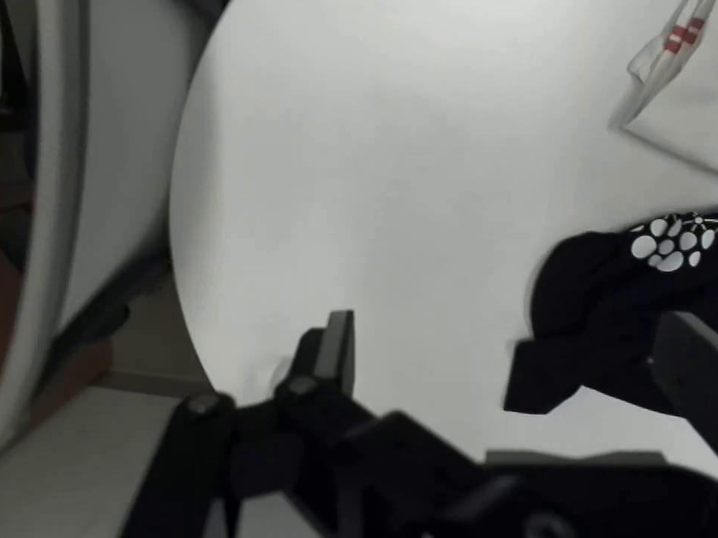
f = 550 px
[INFO] deeper of the spot at <110, 379> and the spot at <321, 63>: The spot at <110, 379>
[INFO] viewer distance to the spot at <198, 96>: 63.3 centimetres
[INFO] depth of the spot at <409, 477>: 8.4 centimetres
[INFO] the spot at <554, 143> depth value: 56.2 centimetres
[INFO] sensor-to-spot at <281, 39> distance: 59.2 centimetres
[INFO] lens-to-spot at <176, 138> distance: 66.6 centimetres
[INFO] line length the spot at <554, 143> to the spot at <198, 96>: 39.6 centimetres
[INFO] line length the spot at <110, 379> to the spot at <281, 39>: 130.2 centimetres
